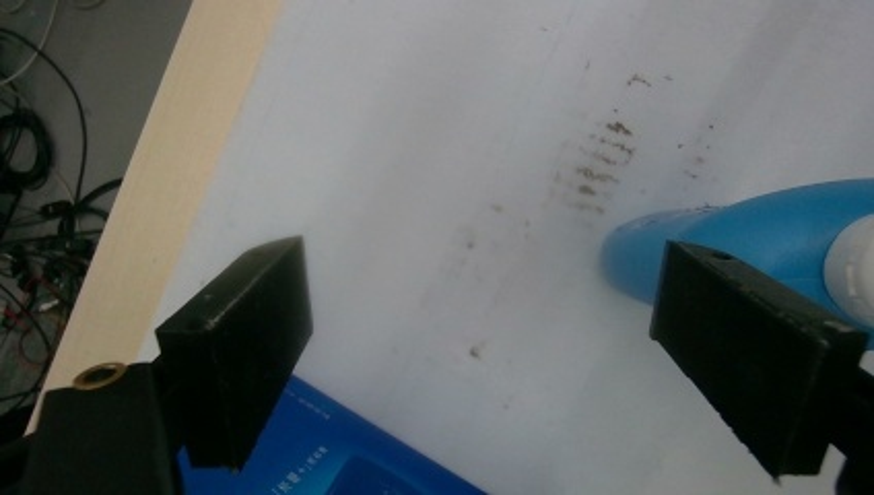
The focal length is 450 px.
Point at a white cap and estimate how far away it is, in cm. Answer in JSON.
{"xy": [848, 271], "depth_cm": 11.5}
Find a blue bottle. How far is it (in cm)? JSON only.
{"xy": [778, 229], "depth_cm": 13.3}
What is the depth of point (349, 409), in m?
0.332
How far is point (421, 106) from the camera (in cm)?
32.0
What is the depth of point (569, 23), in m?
0.300
